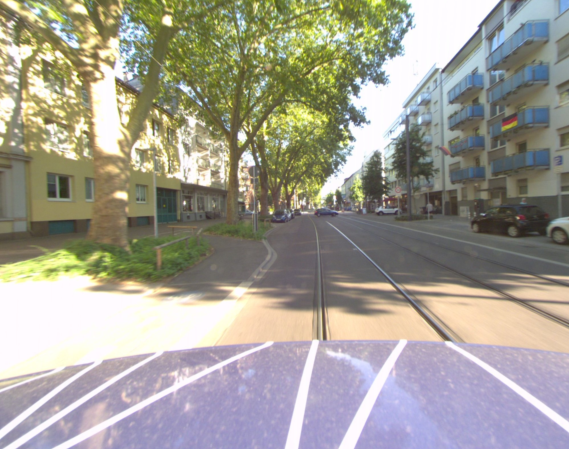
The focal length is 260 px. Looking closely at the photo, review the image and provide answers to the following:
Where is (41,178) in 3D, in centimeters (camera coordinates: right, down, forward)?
(-1450, -286, 1760)

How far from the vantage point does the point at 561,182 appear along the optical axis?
45.8 feet

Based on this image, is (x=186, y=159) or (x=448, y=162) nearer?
(x=448, y=162)

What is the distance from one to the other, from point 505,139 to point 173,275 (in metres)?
22.7

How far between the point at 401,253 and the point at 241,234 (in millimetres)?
8171

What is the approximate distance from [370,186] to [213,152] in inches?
1066

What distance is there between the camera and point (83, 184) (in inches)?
804

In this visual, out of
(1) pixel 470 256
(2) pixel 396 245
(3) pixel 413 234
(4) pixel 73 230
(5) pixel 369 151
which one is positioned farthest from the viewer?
(5) pixel 369 151

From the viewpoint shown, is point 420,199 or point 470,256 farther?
point 420,199

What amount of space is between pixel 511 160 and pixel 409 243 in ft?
42.1

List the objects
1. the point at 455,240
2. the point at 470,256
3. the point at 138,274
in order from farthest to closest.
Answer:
the point at 455,240, the point at 470,256, the point at 138,274

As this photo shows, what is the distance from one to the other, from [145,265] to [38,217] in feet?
48.7

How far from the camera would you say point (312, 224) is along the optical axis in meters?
24.2

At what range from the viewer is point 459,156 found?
2317 centimetres

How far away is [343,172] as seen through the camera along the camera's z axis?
176 ft

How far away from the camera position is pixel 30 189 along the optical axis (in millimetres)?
17138

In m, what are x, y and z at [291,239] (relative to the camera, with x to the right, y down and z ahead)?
(0.50, 0.81, 14.31)

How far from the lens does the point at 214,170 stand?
43377 mm

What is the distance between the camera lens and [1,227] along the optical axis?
1589 cm

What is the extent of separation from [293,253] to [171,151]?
87.5 ft

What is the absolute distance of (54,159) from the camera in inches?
723

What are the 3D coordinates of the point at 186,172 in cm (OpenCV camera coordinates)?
(-1241, -692, 3543)

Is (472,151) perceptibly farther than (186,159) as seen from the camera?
No
